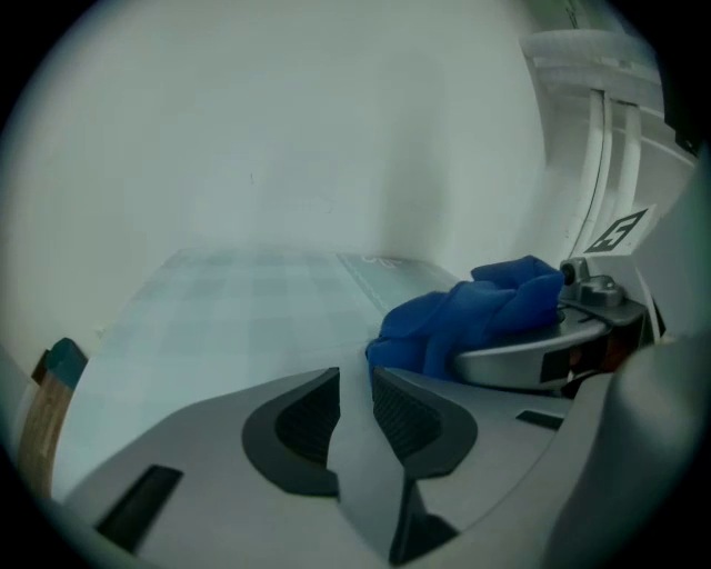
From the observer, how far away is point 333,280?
0.32m

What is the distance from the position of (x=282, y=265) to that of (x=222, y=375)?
0.778 feet

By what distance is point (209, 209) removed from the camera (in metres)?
0.28

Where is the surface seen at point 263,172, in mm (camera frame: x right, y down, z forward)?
(-196, -239, 289)

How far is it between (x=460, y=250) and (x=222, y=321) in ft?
2.53

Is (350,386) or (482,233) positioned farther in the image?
(482,233)

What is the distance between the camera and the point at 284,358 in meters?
0.16

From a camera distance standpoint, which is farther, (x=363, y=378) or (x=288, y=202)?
(x=288, y=202)

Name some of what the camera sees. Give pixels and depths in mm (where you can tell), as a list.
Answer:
- cloth (467,317): 101 mm
- pale plate (363,468)

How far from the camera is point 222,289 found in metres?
0.22

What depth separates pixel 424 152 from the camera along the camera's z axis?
14.43 inches

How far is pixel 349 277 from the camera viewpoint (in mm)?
345

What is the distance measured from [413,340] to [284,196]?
14.91 inches

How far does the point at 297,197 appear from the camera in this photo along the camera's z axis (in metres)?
0.34

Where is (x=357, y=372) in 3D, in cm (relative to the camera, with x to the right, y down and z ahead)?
(0.1, 9.4, 16.9)

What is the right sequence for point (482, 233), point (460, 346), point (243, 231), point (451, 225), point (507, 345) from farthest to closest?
point (482, 233) > point (451, 225) > point (243, 231) > point (460, 346) > point (507, 345)

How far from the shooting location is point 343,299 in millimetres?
277

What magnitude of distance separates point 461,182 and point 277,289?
622mm
